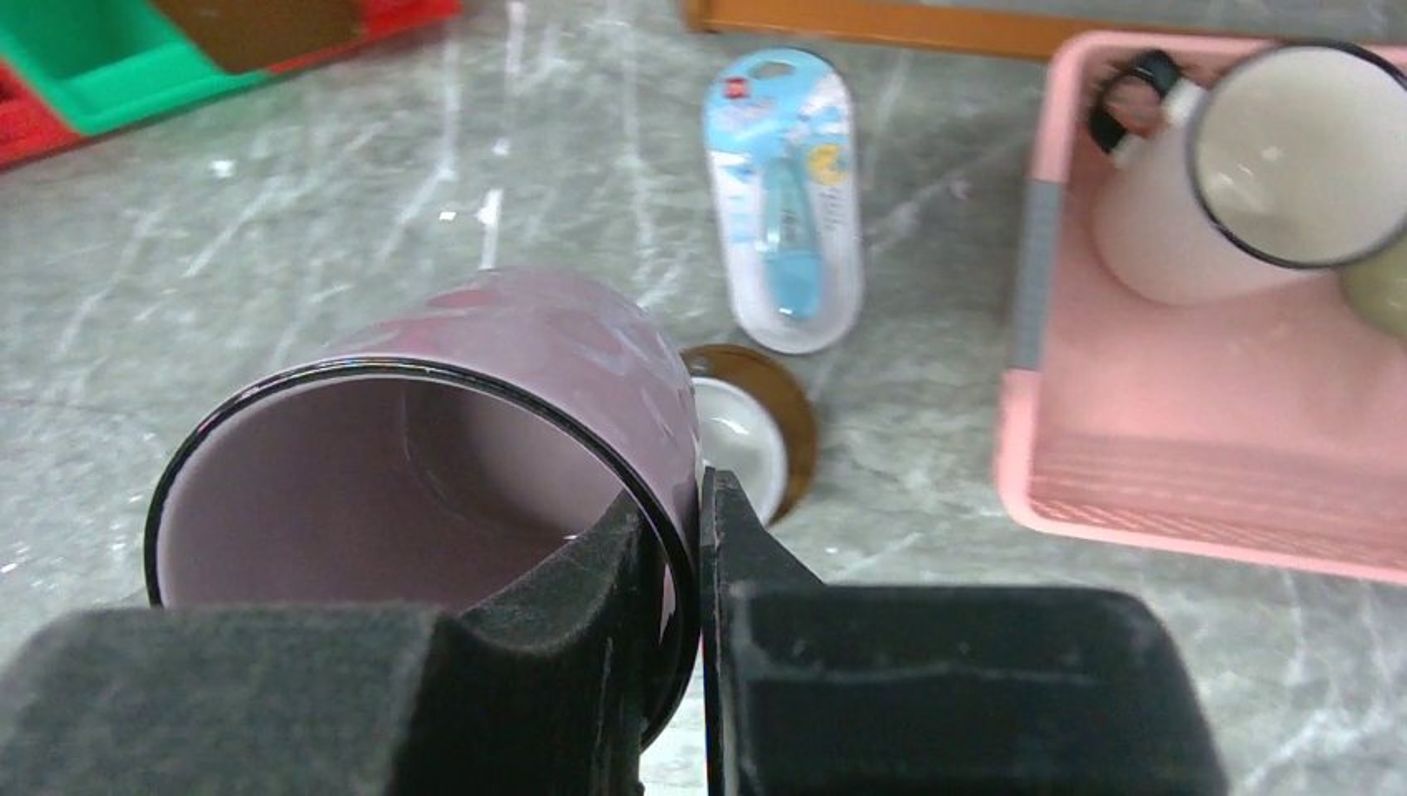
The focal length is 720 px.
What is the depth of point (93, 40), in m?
0.43
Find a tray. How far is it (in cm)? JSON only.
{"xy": [1203, 435], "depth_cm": 35.9}
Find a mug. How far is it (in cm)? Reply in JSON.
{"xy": [1248, 199], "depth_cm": 31.1}
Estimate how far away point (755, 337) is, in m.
0.39
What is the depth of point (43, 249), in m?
0.45
